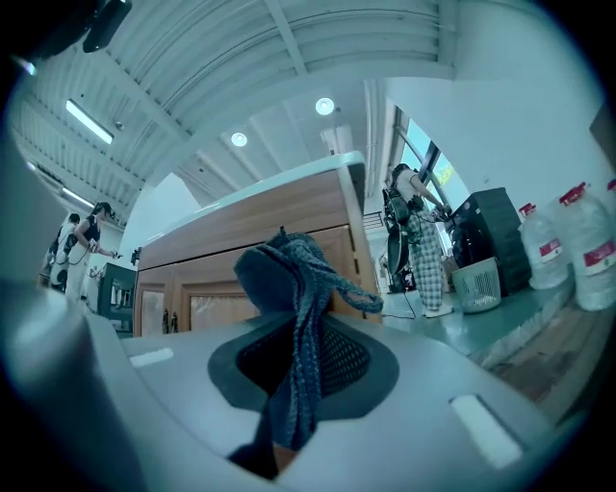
[request] what's the real distance the point at 296,150 to the point at 307,150
(in metres)
[reply] 0.45 m.
[request] What's the as-the-crow-flies distance from the point at 333,126 to the point at 418,146 in metres?
[reply] 3.06 m.
[request] Between the point at 244,179 and the point at 333,126, which is nearer the lens?
[reply] The point at 333,126.
